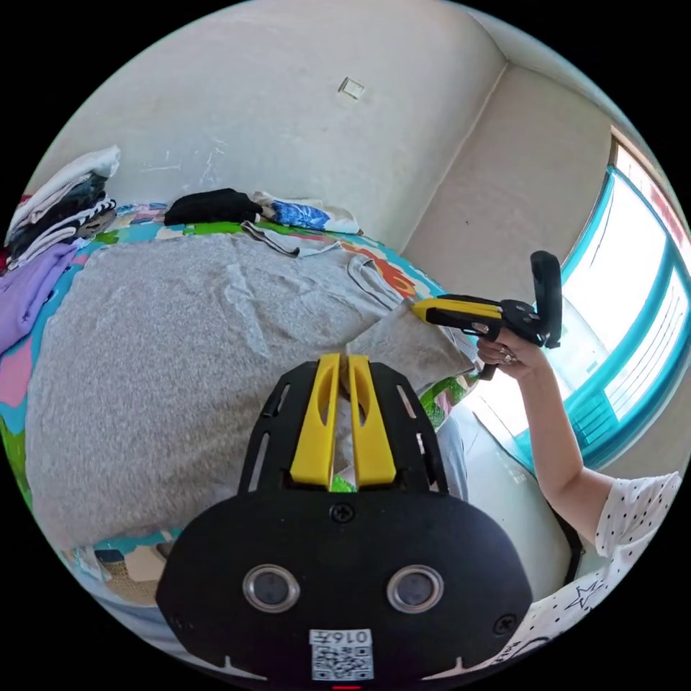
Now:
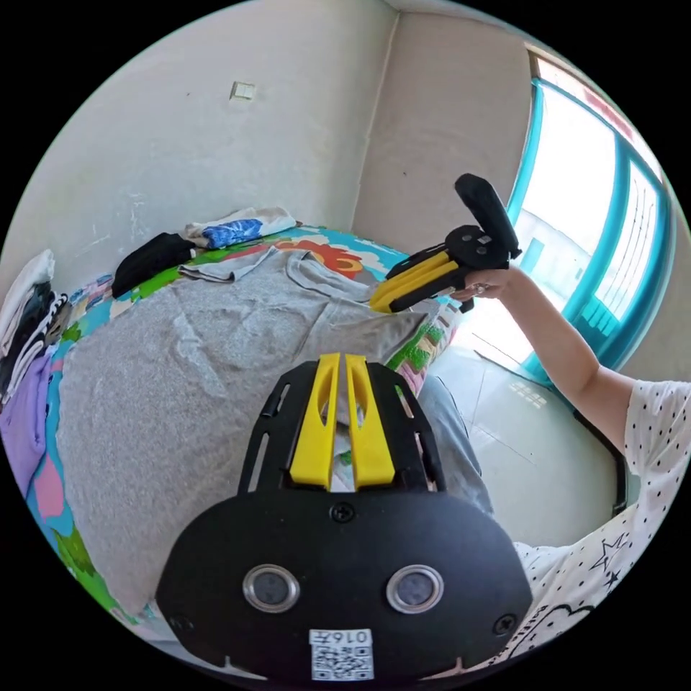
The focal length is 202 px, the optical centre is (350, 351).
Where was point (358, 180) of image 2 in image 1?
[422, 213]
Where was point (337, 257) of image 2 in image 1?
[394, 275]
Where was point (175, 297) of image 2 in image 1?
[233, 247]
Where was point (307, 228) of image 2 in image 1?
[367, 239]
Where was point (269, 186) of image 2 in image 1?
[343, 188]
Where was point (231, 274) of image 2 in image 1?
[296, 249]
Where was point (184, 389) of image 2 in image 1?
[221, 332]
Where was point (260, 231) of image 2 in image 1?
[326, 225]
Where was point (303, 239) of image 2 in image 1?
[363, 247]
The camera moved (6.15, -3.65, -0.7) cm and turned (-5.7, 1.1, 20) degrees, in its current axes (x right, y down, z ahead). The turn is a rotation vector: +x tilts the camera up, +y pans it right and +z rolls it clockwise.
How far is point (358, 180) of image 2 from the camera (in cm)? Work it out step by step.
In image 1: (422, 213)
Lens distortion: too large to triangulate
Estimated depth: about 133.1 cm
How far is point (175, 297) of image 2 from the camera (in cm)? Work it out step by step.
In image 1: (233, 247)
Lens distortion: too large to triangulate
Estimated depth: about 33.4 cm
